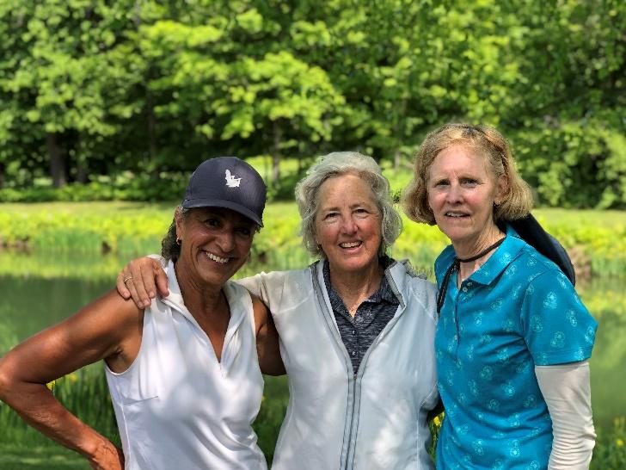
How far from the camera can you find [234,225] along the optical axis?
231 cm

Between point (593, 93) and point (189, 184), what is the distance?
6.07 meters

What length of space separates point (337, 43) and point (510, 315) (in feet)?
18.4

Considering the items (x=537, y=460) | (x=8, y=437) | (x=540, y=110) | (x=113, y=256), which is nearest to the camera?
(x=537, y=460)

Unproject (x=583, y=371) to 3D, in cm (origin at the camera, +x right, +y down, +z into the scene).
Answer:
(64, 32, 202)

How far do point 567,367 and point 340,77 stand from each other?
5.92 m

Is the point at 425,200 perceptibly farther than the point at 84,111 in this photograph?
No

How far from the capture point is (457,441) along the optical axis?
2254 mm

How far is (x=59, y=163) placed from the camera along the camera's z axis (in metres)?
26.5

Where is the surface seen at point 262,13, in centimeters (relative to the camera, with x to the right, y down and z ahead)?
(-41, -182, 697)

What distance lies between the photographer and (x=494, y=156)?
7.56ft

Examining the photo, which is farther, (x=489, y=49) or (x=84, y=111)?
(x=84, y=111)

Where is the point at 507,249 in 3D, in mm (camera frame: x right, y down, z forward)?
(505, 37, 2195)

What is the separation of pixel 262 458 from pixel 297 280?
57 cm

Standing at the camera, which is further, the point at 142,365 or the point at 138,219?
the point at 138,219

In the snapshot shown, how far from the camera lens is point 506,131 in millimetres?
8320

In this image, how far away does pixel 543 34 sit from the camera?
1007 cm

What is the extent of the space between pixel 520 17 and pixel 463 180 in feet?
42.8

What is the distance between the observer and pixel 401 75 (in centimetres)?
1332

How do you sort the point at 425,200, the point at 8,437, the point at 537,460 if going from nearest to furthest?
the point at 537,460 → the point at 425,200 → the point at 8,437

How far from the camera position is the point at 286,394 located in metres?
6.05

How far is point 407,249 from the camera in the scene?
11750mm

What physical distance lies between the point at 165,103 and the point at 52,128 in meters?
3.35
